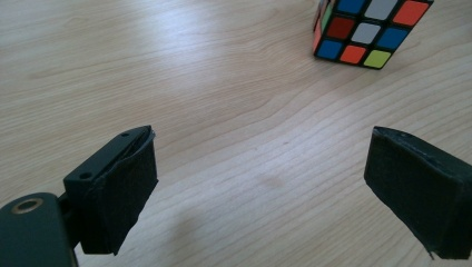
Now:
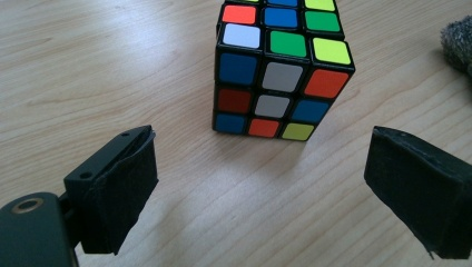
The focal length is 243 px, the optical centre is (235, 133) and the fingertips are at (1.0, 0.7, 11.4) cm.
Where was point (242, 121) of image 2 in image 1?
[339, 48]
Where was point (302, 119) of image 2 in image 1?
[383, 46]
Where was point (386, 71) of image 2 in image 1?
[443, 31]
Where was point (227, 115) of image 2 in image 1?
[330, 41]
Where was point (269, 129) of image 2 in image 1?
[356, 56]
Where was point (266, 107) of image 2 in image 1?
[361, 34]
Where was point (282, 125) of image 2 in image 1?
[367, 51]
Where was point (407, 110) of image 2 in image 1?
[459, 57]
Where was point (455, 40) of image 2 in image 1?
out of view
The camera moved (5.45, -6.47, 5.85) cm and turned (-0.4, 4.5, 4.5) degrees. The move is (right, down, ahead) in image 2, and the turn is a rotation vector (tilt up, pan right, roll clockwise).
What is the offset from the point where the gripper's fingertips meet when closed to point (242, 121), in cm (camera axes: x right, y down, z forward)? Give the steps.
Match in image 1: (339, 48)
Lens distortion: small
Corrected for the turn = (339, 48) rotated by (0.4, -4.5, -4.5) degrees = (311, 42)
Shift in y = 42 - 121 = -79 px
Pixels from centre = 42 - 133 = -91 px
Depth = (focal length * move down - pixels from centre * move ahead) / shift = (243 * (-6.47) - (-91) * 5.85) / (-79) = (-1572.21 - (-532.35)) / (-79) = -1039.86 / (-79) = 13.2 cm
Right of the camera = (x - centre x) * depth / focal length = (242 - 235) * 13.2 / 243 = 0.4 cm
Down from the camera = (y - centre y) * depth / focal length = (121 - 133) * 13.2 / 243 = -0.7 cm
Offset = (right, down, depth) - fingertips = (0.4, -0.7, 13.2) - (1.0, 0.7, 11.4) = (-0.6, -1.4, 1.8) cm
Would closing now pinch that exact spot? no
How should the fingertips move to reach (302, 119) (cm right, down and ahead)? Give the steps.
Match in image 1: (383, 46)
Lens distortion: small
Corrected for the turn = (383, 46) rotated by (0.4, -4.5, -4.5) degrees = (351, 38)
Shift in y = 38 - 119 = -81 px
Pixels from centre = 38 - 133 = -95 px
Depth = (focal length * move down - pixels from centre * move ahead) / shift = (243 * (-6.47) - (-95) * 5.85) / (-81) = (-1572.21 - (-555.75)) / (-81) = -1016.46 / (-81) = 12.5 cm
Right of the camera = (x - centre x) * depth / focal length = (302 - 235) * 12.5 / 243 = 3.4 cm
Down from the camera = (y - centre y) * depth / focal length = (119 - 133) * 12.5 / 243 = -0.7 cm
Offset = (right, down, depth) - fingertips = (3.4, -0.7, 12.5) - (1.0, 0.7, 11.4) = (2.4, -1.4, 1.1) cm
Would closing now pinch that exact spot? no
